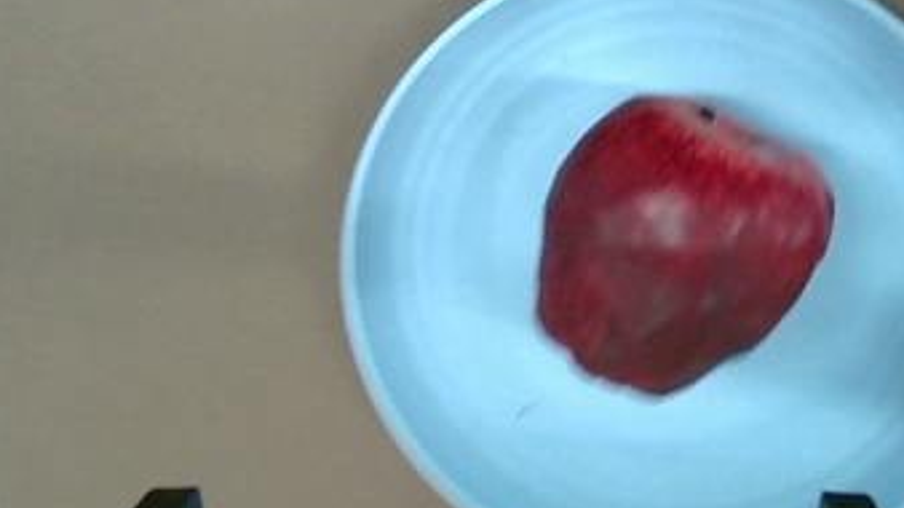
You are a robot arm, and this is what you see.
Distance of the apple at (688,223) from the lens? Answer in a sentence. The range from the camera to the apple at (688,223) is 252 mm.
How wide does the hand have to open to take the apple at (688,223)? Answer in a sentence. The width of the apple at (688,223) is 69 mm.
